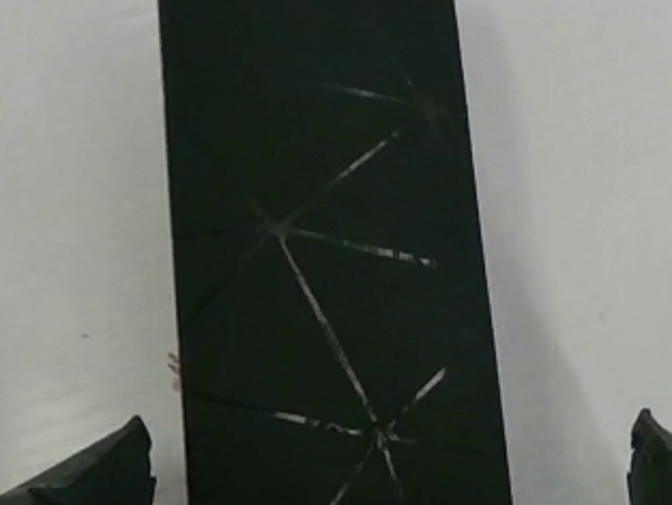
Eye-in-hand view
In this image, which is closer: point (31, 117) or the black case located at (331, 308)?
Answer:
the black case located at (331, 308)
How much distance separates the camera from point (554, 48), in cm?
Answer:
approximately 18.7 centimetres
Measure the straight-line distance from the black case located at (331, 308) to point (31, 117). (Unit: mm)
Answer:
approximately 90 millimetres
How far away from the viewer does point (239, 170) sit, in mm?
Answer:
approximately 143 millimetres
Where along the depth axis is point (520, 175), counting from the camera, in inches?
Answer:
approximately 7.1 inches
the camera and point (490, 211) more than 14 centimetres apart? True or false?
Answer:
true
